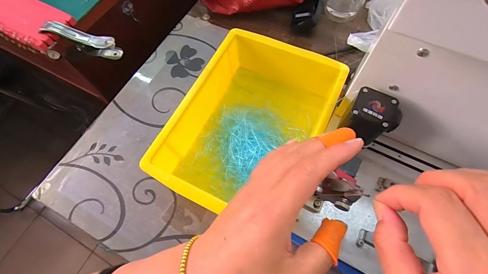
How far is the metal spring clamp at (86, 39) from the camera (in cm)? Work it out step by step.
Opposite edges: (39, 29), (123, 52)
Physical span ≈ 13.3 cm
Apparent span = sqrt((123 - 39)^2 + (52 - 29)^2) = 87 px
Focal length ≈ 240 px
Distance = focal length * physical span / apparent span = 240 * 13.3 / 87 = 36.7 cm
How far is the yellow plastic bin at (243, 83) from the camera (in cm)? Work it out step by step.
Opposite edges: (300, 47), (193, 201)
Physical span ≈ 26.4 cm
Apparent span = sqrt((300 - 193)^2 + (201 - 47)^2) = 188 px
Distance = focal length * physical span / apparent span = 240 * 26.4 / 188 = 33.7 cm
